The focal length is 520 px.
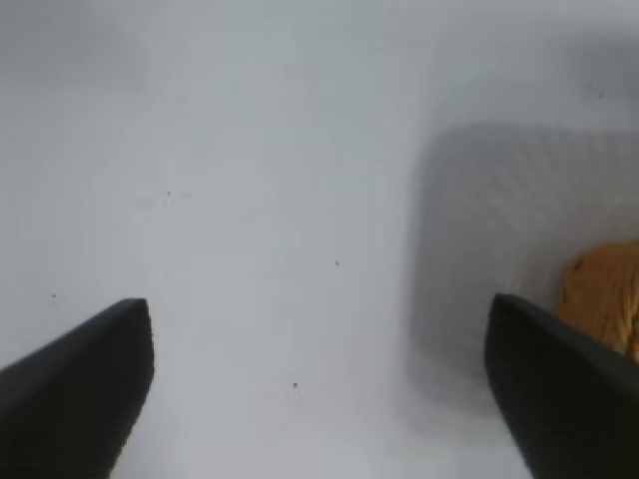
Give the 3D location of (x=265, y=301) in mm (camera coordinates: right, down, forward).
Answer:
(-35, 44, 301)

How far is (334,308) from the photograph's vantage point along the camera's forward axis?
0.306m

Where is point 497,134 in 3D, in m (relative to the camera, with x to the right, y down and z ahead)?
(0.097, -0.052, 0.293)

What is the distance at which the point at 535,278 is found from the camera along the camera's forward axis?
0.314m

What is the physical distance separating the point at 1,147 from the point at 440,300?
256mm

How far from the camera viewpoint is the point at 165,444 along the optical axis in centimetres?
31.3

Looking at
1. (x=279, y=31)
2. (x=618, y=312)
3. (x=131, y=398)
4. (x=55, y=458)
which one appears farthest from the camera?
(x=279, y=31)

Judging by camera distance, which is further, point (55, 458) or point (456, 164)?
point (456, 164)

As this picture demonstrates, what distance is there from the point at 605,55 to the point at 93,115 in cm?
28.0

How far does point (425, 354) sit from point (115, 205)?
20.1cm

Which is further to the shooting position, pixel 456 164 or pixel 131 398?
pixel 456 164

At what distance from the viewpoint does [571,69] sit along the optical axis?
289mm

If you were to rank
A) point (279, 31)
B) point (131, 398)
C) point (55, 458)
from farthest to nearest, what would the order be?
1. point (279, 31)
2. point (131, 398)
3. point (55, 458)

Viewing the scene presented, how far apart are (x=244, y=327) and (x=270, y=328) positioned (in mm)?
15

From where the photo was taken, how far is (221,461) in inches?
12.57

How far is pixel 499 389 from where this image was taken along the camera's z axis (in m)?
0.118

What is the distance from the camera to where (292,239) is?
0.968 ft

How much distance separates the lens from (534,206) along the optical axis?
304mm

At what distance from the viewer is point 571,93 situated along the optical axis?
0.292 meters

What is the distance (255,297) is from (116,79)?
0.457ft

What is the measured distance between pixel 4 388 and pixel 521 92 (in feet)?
0.924

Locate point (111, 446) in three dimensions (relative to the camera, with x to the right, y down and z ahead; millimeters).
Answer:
(-42, 44, 103)

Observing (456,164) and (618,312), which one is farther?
(456,164)
